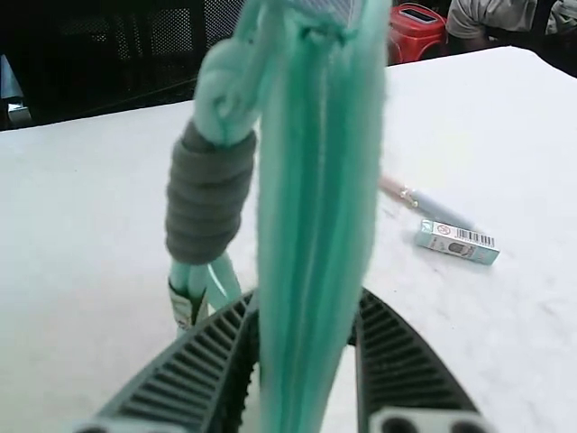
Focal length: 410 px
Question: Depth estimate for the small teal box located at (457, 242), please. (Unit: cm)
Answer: Close to 31.5 cm.

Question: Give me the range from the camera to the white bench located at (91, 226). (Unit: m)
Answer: Around 0.316 m.

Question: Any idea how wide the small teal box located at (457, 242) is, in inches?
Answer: I'd estimate 0.9 in.

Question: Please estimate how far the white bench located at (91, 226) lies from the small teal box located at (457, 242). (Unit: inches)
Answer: Somewhere around 11.1 in.

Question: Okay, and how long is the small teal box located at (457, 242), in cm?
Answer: About 6.1 cm.

